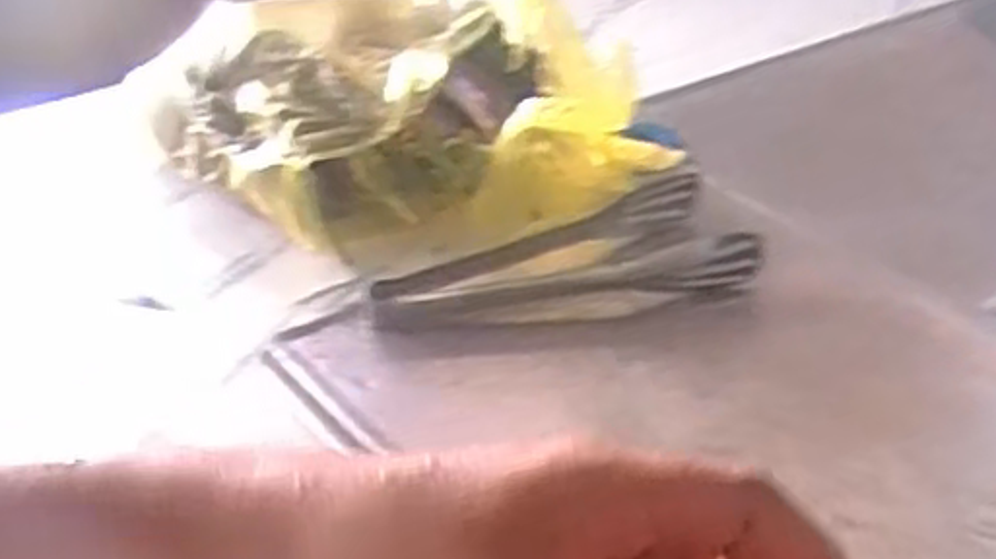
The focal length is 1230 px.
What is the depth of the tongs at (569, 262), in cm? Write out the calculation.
Edge pixels: (372, 321), (700, 195)
Real size ≈ 20.7 cm
Apparent size = √((700 - 372)² + (321 - 195)²) = 351 px
Distance = focal length · real size / apparent size = 1230 · 20.7 / 351 = 72.5 cm
